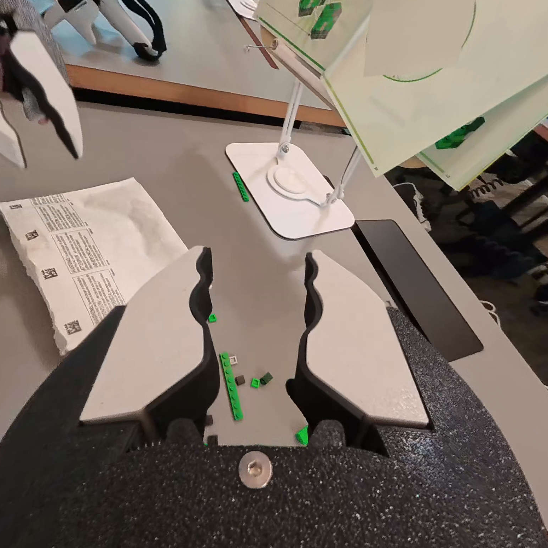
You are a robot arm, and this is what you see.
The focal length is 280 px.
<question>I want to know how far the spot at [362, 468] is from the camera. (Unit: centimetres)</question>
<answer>5.1 cm</answer>
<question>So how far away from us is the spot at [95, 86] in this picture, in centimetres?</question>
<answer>43.3 cm</answer>
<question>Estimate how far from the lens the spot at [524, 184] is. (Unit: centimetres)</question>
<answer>307.0 cm</answer>
